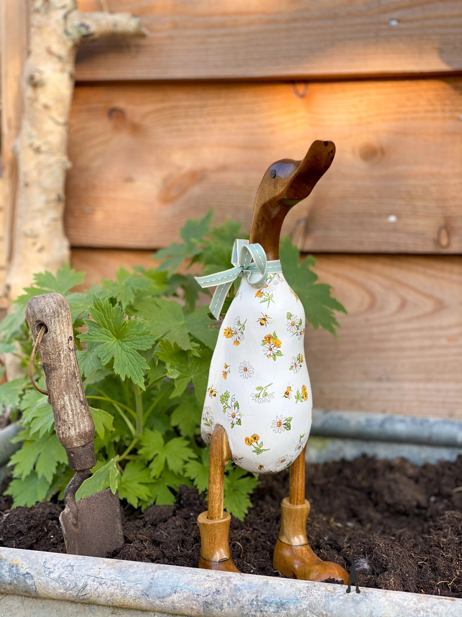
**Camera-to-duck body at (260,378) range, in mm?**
645 mm

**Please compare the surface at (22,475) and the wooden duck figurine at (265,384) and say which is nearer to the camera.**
the wooden duck figurine at (265,384)

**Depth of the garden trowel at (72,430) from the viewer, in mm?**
663 mm

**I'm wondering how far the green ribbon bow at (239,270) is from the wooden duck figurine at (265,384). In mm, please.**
96 mm

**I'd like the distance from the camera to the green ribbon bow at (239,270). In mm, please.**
665 mm

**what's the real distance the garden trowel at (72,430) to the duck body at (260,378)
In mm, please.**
159 mm

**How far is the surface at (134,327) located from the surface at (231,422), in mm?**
114 mm

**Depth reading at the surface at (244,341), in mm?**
651 mm

